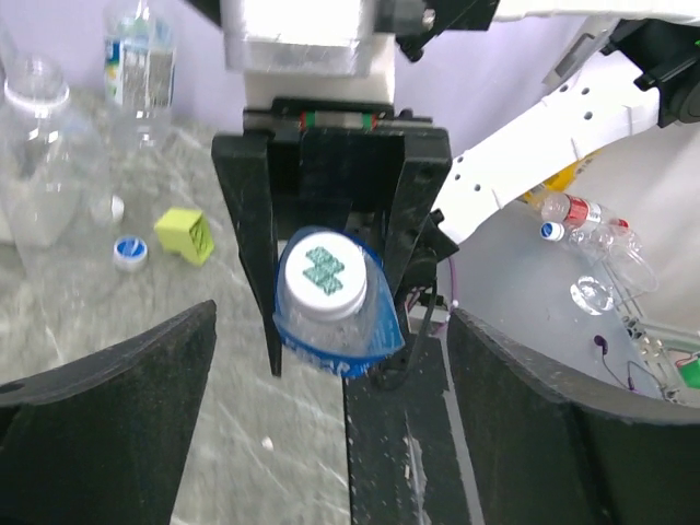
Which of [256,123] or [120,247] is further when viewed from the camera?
[120,247]

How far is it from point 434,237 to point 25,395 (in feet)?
1.155

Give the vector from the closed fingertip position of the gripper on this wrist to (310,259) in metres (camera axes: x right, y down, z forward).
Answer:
(-0.008, -0.020, 0.004)

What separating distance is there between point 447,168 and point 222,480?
0.979 feet

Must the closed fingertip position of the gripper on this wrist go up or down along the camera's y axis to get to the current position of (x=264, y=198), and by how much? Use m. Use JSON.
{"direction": "up", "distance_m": 0.045}

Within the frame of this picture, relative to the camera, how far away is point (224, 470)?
339mm

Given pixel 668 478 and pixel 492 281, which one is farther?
pixel 492 281

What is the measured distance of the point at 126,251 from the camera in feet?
1.347

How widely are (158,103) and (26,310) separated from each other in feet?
0.820

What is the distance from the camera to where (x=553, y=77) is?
63.3 centimetres

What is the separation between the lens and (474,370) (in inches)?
4.57

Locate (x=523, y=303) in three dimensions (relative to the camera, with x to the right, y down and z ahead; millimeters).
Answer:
(254, 56, 620)

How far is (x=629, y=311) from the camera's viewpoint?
71.2cm

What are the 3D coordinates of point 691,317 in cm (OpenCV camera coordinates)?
(113.2, 17.3, 139.6)

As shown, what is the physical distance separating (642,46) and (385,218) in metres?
0.291

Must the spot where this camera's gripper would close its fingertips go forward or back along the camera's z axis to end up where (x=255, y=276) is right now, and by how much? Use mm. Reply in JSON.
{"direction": "forward", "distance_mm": 45}

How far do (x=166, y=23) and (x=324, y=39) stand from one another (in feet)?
1.341

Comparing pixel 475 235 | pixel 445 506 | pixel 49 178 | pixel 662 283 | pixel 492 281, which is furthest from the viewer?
pixel 662 283

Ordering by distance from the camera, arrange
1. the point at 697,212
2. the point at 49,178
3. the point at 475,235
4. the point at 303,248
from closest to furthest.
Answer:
the point at 303,248
the point at 49,178
the point at 475,235
the point at 697,212

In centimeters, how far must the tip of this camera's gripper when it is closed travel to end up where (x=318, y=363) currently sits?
5.2

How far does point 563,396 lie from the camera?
74 mm

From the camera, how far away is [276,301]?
0.189 m

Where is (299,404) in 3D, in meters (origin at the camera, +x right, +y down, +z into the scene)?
(-0.046, 0.129, 0.398)

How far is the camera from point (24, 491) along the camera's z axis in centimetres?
6.5

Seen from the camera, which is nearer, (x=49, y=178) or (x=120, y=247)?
(x=49, y=178)

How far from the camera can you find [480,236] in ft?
2.242

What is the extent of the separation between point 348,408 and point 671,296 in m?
1.327
